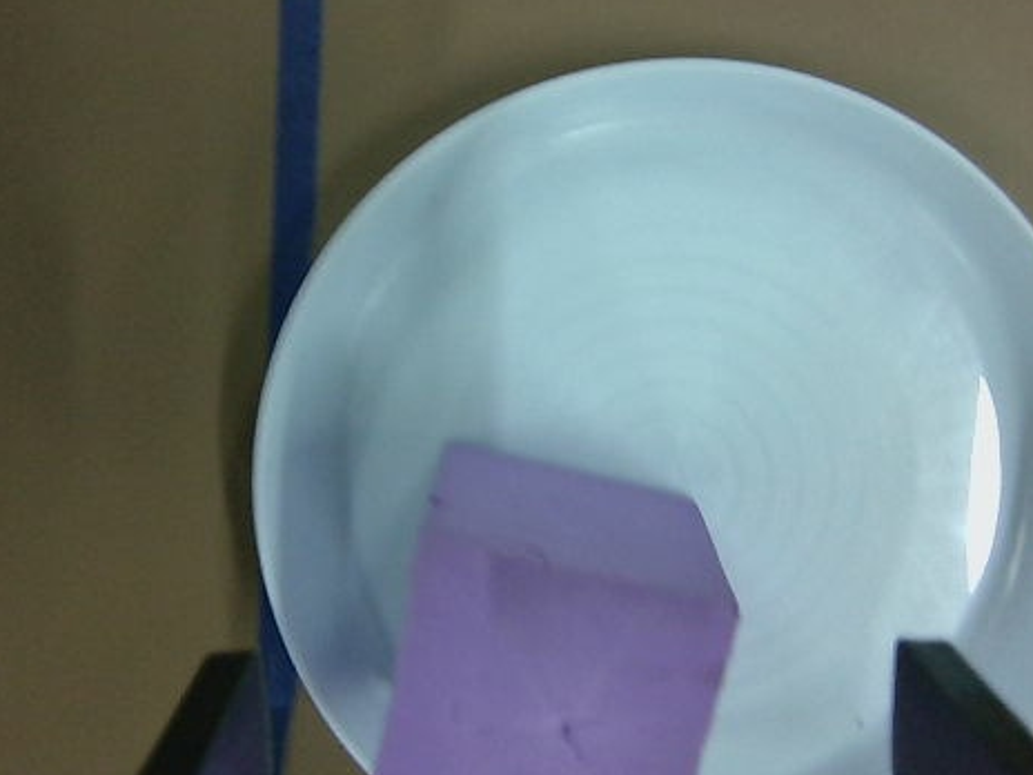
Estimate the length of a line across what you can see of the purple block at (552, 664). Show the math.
Real size ≈ 5.6 cm
Opposite edges: (403, 635), (713, 697)
Size in pixels = sqrt((713 - 403)^2 + (697 - 635)^2) = 316 px
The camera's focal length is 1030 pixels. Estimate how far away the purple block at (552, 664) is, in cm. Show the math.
Distance from the camera = focal length * real size / size in pixels = 1030 * 5.6 / 316 = 18.3 cm
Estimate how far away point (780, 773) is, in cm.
24.5
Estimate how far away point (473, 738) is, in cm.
18.3
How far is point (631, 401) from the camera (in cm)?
23.8
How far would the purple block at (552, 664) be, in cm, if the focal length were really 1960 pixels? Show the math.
Distance from the camera = focal length * real size / size in pixels = 1960 * 5.6 / 316 = 34.7 cm
